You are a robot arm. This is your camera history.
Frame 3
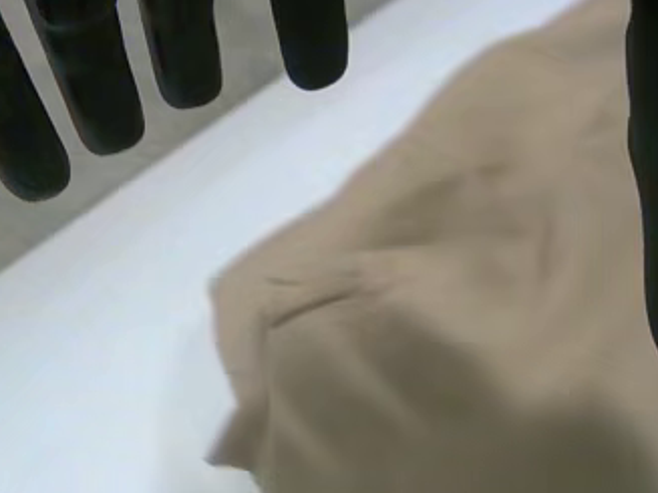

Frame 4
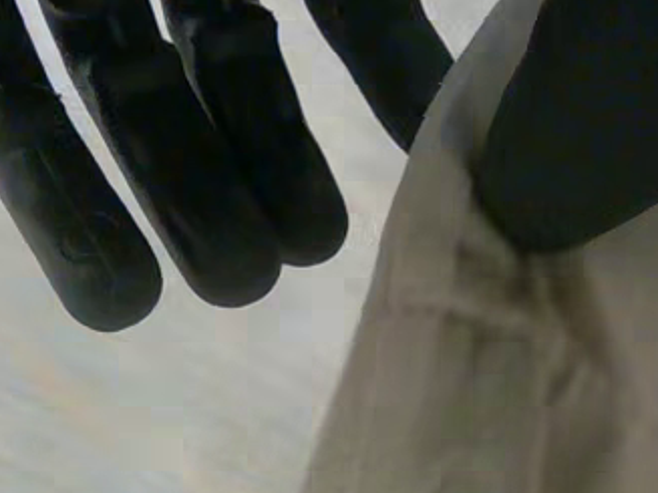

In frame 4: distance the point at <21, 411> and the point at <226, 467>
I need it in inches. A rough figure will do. 6 inches
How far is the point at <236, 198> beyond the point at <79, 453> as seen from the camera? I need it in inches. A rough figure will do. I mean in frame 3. 8 inches
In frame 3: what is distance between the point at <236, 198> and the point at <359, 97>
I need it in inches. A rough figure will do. 5 inches
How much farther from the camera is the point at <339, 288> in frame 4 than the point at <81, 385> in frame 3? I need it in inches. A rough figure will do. 4 inches
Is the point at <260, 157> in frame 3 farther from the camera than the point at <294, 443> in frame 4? yes
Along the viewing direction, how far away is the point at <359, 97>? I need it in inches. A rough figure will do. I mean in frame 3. 25 inches
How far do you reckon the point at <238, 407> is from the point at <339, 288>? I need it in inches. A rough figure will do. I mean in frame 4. 4 inches
